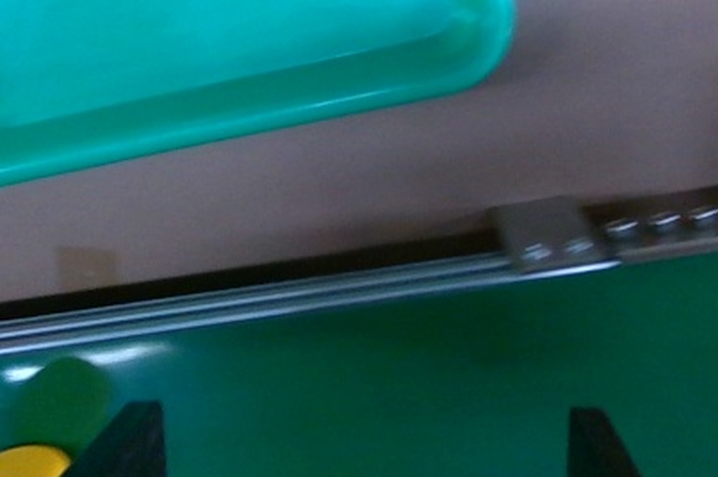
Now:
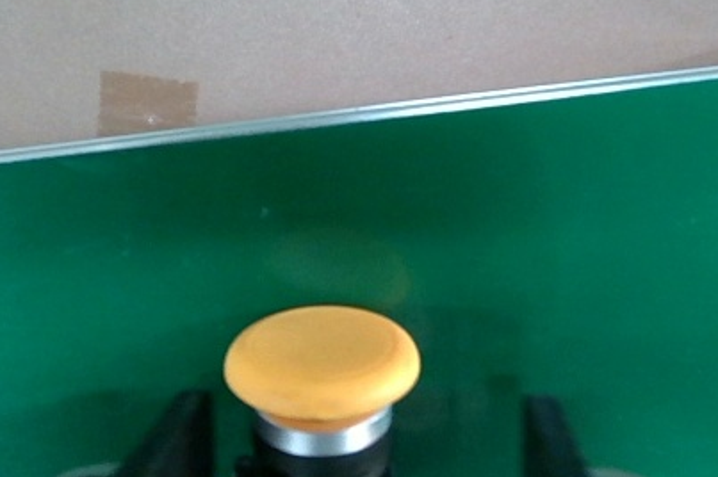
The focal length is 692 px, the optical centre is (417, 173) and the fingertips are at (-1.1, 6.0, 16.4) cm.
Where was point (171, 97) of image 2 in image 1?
[102, 260]
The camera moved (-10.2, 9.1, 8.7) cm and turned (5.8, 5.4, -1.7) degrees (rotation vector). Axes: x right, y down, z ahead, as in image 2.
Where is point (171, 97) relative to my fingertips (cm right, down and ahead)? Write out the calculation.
Same point in image 1: (102, 260)
Lens distortion: small
With the camera's turn undone = (102, 260) rotated by (-5.8, -5.4, 1.7) degrees = (9, 328)
Disparity in y = 328 - 97 = 231 px
Pixels from centre = 328 - 173 = 155 px
Depth = (focal length * move down - pixels from centre * move ahead) / disparity = (692 * 9.1 - 155 * 8.7) / 231 = (6297.2 - 1348.5) / 231 = 4948.7 / 231 = 21.4 cm
Right of the camera = (x - centre x) * depth / focal length = (171 - 417) * 21.4 / 692 = -7.6 cm
Down from the camera = (y - centre y) * depth / focal length = (97 - 173) * 21.4 / 692 = -2.4 cm
From the fingertips = (right, down, depth) - fingertips = (-7.6, -2.4, 21.4) - (-1.1, 6.0, 16.4) = (-6.5, -8.4, 5.0) cm
Between the fingers? no
